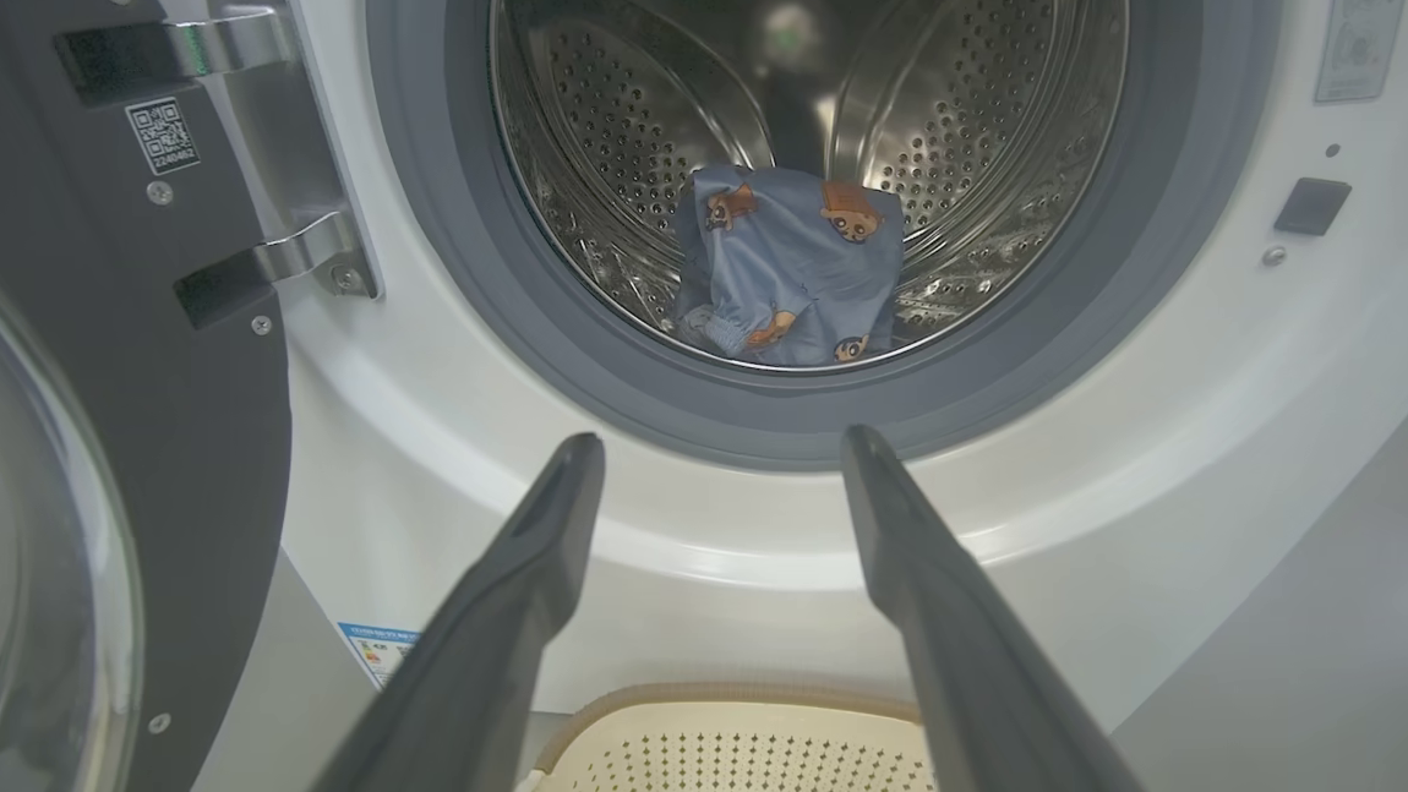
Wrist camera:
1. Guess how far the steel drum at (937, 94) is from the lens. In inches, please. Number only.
22.3
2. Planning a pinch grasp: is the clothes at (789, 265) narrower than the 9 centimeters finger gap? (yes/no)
No.
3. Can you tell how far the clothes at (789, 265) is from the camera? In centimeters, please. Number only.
39.4
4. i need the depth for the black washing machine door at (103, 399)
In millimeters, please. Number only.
176
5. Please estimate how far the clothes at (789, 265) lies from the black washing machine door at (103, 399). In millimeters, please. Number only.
322
